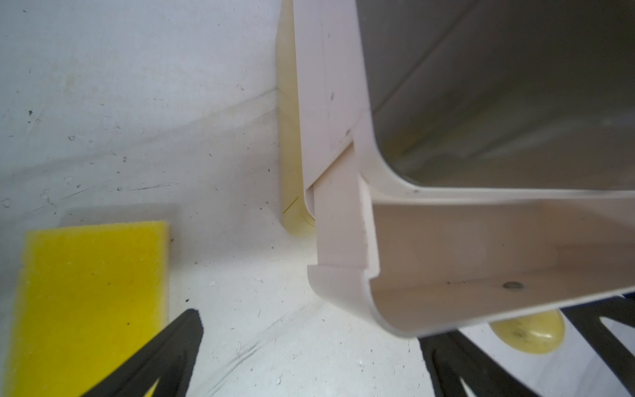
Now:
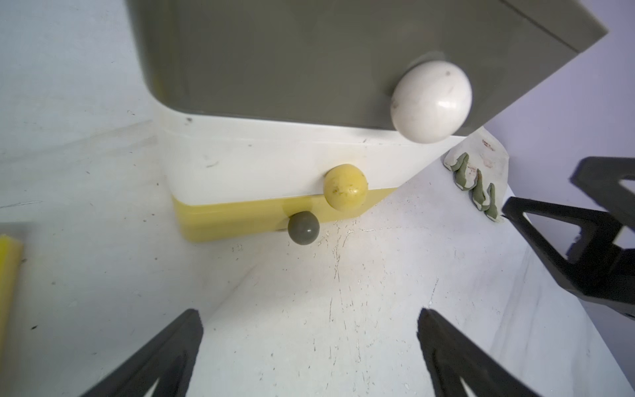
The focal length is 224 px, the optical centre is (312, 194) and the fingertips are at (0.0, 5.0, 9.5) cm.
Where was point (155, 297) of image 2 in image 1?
[274, 285]
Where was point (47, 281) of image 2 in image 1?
[191, 260]
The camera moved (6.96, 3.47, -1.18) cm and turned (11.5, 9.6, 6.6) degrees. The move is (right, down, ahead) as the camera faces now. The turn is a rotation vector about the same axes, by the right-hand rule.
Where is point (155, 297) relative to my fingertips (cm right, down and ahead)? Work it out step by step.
Match in image 1: (274, 285)
Lens distortion: small
With the camera's turn undone = (274, 285) rotated by (-11.5, -9.6, -6.6) degrees = (242, 355)
Disparity in x = 242 - 155 = 87 px
Pixels from centre = 242 - 312 = -70 px
Depth = (focal length · move right - pixels from centre · move ahead) / disparity = (224 · 6.96 - (-70) · (-1.18)) / 87 = (1559.04 - 82.6) / 87 = 1476.44 / 87 = 17.0 cm
Right of the camera ≈ -11.9 cm
Down from the camera ≈ 7.4 cm
From the fingertips = (right, down, depth) - fingertips = (-11.9, 7.4, 17.0) - (0.0, 5.0, 9.5) = (-11.9, 2.4, 7.5) cm
Would the fingertips close on that exact spot? no
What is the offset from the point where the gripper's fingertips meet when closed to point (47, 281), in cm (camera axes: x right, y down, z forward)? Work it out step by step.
Match in image 1: (191, 260)
Lens distortion: small
With the camera's turn undone = (191, 260) rotated by (-11.5, -9.6, -6.6) degrees = (135, 344)
Disparity in x = 135 - 47 = 88 px
Pixels from centre = 135 - 312 = -177 px
Depth = (focal length · move right - pixels from centre · move ahead) / disparity = (224 · 6.96 - (-177) · (-1.18)) / 88 = (1559.04 - 208.86) / 88 = 1350.18 / 88 = 15.3 cm
Right of the camera ≈ -18.2 cm
Down from the camera ≈ 5.6 cm
From the fingertips = (right, down, depth) - fingertips = (-18.2, 5.6, 15.3) - (0.0, 5.0, 9.5) = (-18.2, 0.6, 5.8) cm
Would the fingertips close on that exact spot? no
